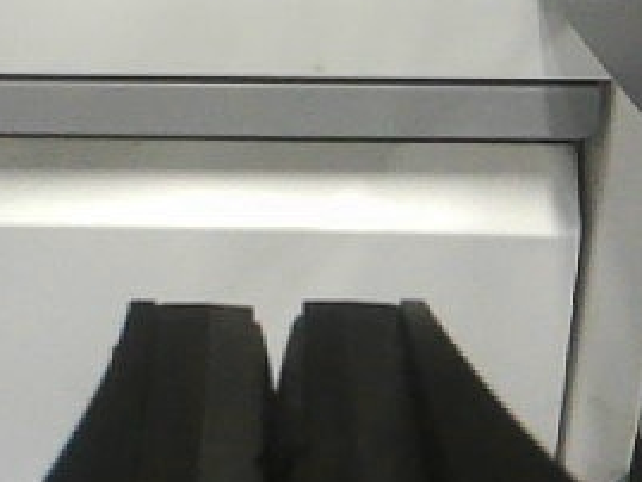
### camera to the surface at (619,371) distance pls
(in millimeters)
About 355 millimeters from the camera.

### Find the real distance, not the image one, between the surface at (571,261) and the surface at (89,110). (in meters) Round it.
Estimated: 0.13 meters.

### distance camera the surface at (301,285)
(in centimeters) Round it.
33 centimeters.

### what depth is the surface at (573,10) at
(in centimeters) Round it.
It's about 27 centimeters away.

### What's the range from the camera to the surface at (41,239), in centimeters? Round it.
Somewhere near 32 centimeters.

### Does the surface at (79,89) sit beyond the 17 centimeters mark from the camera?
yes

